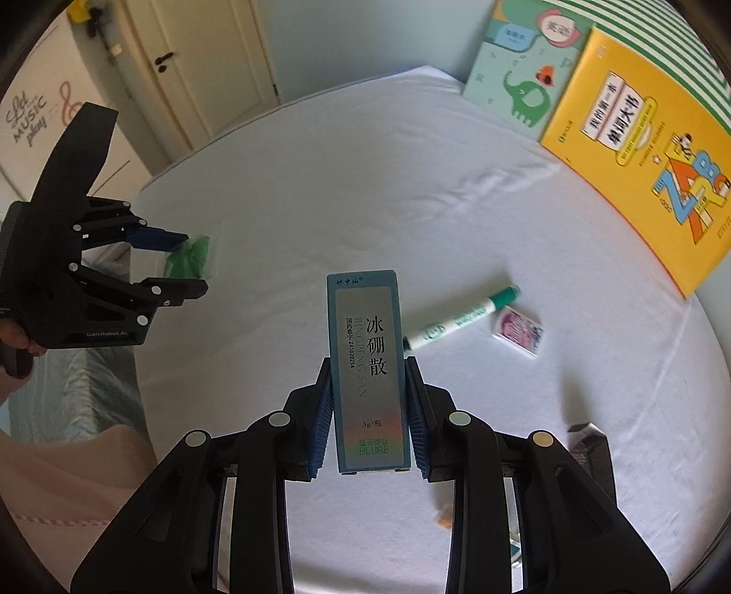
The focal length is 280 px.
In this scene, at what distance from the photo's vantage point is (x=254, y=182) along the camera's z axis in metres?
0.34

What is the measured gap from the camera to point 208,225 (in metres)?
0.31

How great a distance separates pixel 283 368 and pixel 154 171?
1.80 m

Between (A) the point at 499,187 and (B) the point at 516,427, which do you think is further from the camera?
(A) the point at 499,187

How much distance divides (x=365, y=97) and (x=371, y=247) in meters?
0.36

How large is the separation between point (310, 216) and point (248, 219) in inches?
3.11

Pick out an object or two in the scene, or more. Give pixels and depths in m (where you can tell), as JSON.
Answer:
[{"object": "bag", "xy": [192, 256]}, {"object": "green marker", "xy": [461, 316], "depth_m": 0.223}, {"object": "small purple packet", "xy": [518, 330], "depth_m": 0.215}, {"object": "black box", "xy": [591, 453]}, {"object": "blue medicine box", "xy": [369, 364], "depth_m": 0.109}]

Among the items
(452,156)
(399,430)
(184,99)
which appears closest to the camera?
(399,430)

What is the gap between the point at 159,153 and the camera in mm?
1339

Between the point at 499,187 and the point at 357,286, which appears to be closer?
the point at 357,286

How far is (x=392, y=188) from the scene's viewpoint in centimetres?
30.5

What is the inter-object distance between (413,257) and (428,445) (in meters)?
0.21

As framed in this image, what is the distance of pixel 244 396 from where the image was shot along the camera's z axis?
0.22 m

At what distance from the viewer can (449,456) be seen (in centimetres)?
6.8

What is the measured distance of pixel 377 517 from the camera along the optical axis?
166 millimetres

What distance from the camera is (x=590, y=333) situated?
20.7 cm

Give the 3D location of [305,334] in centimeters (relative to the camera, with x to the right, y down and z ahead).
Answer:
(-5.2, 3.0, 23.8)

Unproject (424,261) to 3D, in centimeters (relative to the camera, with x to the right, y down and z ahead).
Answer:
(5.4, -3.5, 25.8)
